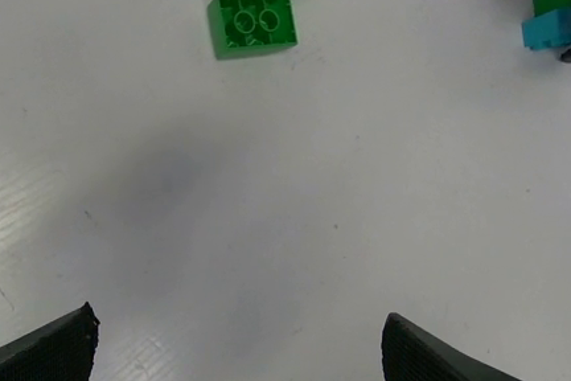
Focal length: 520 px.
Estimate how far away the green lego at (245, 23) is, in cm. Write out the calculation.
Physical size: about 5.1 cm
Opposite edges: (211, 28), (292, 18)
Size in the image = sqrt((292 - 211)^2 + (28 - 18)^2) = 82 px
Distance from the camera = focal length * physical size / size in the image = 520 * 5.1 / 82 = 32.3 cm
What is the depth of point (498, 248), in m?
0.418
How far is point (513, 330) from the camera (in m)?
0.432
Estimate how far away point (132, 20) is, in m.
0.301
